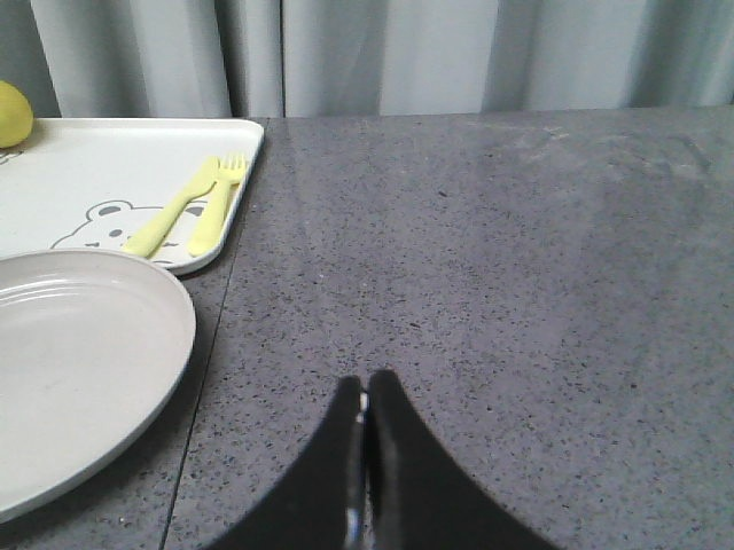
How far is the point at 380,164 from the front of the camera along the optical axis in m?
0.549

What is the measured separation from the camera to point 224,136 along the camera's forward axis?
1.946 feet

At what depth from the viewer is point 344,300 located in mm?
377

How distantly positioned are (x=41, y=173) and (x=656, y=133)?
616mm

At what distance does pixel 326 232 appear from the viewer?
0.447 m

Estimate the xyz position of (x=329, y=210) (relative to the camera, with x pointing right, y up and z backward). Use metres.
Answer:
(-0.028, 0.043, -0.476)

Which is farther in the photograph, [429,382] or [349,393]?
[429,382]

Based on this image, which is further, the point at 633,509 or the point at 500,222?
the point at 500,222

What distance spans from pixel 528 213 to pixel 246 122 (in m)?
0.311

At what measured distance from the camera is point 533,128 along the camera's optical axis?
0.617 metres

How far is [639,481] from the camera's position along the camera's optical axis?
10.50 inches

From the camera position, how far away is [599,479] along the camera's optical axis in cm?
26.8

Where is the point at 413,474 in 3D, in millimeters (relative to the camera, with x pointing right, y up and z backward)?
(7, -29, -76)

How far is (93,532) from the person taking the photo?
249 millimetres

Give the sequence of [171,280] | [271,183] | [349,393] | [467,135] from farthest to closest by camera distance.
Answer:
1. [467,135]
2. [271,183]
3. [171,280]
4. [349,393]

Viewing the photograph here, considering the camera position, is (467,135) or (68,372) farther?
(467,135)

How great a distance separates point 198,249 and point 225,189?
0.279 ft

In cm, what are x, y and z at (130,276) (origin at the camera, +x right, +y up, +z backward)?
(-15.2, -1.0, -37.1)

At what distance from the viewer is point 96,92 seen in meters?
0.635

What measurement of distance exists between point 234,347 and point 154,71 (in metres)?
0.414

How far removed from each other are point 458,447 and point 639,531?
84 mm

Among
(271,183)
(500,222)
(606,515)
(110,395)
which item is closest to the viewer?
(606,515)

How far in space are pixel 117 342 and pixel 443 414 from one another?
0.650ft
